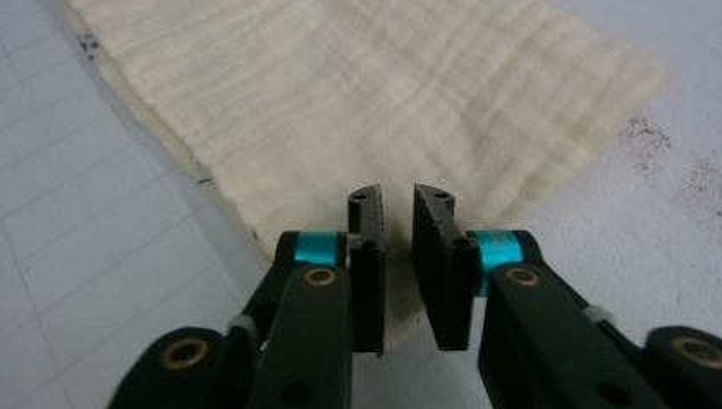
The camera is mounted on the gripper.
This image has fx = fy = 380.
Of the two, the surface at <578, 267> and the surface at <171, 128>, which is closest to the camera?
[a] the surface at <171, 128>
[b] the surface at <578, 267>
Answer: [b] the surface at <578, 267>
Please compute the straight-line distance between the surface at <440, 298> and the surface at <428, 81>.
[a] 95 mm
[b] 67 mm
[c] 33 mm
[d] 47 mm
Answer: [a] 95 mm
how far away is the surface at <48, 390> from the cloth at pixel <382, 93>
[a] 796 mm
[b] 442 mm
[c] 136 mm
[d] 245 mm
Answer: [c] 136 mm
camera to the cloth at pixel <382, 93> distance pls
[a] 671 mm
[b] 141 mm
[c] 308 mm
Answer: [b] 141 mm
